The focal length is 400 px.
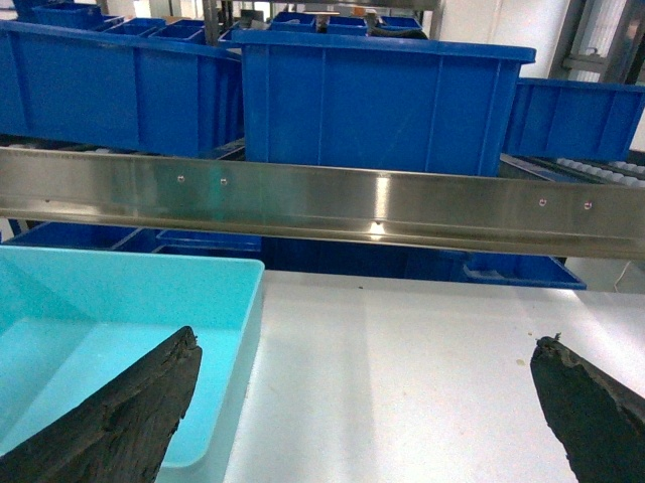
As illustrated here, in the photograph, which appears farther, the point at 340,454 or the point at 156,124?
the point at 156,124

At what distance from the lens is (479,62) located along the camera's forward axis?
1.517 feet

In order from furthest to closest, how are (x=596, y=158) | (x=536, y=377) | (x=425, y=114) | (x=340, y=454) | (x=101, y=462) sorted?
(x=596, y=158) > (x=425, y=114) > (x=340, y=454) > (x=536, y=377) > (x=101, y=462)

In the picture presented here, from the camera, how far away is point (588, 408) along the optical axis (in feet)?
0.266

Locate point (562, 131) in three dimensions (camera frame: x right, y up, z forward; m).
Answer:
(0.533, 0.277, 0.921)

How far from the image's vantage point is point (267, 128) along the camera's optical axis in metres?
0.508

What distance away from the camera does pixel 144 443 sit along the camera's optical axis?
0.076 meters

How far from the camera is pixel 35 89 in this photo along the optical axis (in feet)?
2.104

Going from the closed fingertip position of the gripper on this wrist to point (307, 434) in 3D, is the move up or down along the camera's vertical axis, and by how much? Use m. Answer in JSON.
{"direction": "down", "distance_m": 0.150}

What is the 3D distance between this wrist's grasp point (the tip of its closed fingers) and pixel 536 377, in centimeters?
4.3

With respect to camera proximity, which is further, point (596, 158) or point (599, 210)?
point (596, 158)

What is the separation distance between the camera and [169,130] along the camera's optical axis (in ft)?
2.150

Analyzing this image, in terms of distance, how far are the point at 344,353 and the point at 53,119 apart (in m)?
0.610

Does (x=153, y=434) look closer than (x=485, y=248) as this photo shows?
Yes

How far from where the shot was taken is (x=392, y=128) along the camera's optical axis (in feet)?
1.659

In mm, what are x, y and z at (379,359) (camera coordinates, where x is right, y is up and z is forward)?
(57, -126, 470)

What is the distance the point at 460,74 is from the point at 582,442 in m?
0.469

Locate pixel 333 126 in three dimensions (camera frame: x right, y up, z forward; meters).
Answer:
(0.003, 0.158, 0.506)

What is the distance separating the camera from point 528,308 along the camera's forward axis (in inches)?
22.62

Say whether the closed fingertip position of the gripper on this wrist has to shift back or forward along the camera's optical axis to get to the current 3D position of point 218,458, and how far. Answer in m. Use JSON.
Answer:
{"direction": "forward", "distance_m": 0.203}

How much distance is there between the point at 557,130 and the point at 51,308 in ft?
3.356

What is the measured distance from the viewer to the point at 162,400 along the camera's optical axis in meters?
0.081

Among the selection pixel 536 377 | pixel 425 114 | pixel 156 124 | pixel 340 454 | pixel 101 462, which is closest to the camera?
pixel 101 462

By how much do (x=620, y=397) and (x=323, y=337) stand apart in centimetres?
43.4

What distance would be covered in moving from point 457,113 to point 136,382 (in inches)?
19.44

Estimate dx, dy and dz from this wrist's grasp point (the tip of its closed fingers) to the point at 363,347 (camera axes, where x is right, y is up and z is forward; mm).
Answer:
(31, -93, 384)

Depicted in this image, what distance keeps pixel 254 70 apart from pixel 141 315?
0.326 m
